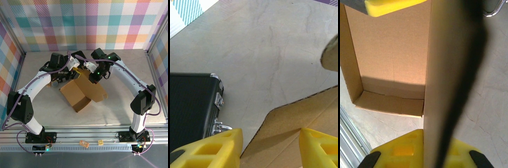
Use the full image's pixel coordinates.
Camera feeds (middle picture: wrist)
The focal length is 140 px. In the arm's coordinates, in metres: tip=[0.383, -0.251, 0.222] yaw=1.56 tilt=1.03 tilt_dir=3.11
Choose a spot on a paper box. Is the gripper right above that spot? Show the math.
Paper box: pixel (328, 112)
Going straight down, the gripper lands at: (271, 136)
Gap right in the picture ≈ 0.037 m
Gap up in the picture ≈ 0.011 m
Picture right, in the arm's axes = (cos(yaw), sin(yaw)) = (cos(1.56), sin(1.56)) = (0.011, 1.000)
Picture up, in the arm's axes = (-sin(yaw), cos(yaw)) = (-1.000, 0.011)
Move = gap right × picture right + gap up × picture up = 0.037 × (0.011, 1.000) + 0.011 × (-1.000, 0.011) = (-0.011, 0.037) m
New position = tip + move = (0.383, -0.251) + (-0.011, 0.037) = (0.372, -0.214) m
Length of the move = √((-0.011)² + 0.037²) = 0.039 m
Lined up (within 0.02 m)? 0.039 ≥ 0.02, so no
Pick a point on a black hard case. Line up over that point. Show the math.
Black hard case: pixel (184, 101)
Going straight down, the gripper lands at: (271, 136)
Gap right in the picture ≈ -0.150 m
Gap up in the picture ≈ 0.088 m
Picture right, in the arm's axes = (cos(yaw), sin(yaw)) = (cos(1.56), sin(1.56)) = (0.011, 1.000)
Picture up, in the arm's axes = (-sin(yaw), cos(yaw)) = (-1.000, 0.011)
Move = gap right × picture right + gap up × picture up = -0.150 × (0.011, 1.000) + 0.088 × (-1.000, 0.011) = (-0.090, -0.149) m
New position = tip + move = (0.383, -0.251) + (-0.090, -0.149) = (0.293, -0.400) m
Length of the move = √((-0.090)² + (-0.149)²) = 0.174 m
Already lined up (within 0.02 m)? 0.174 ≥ 0.02, so no
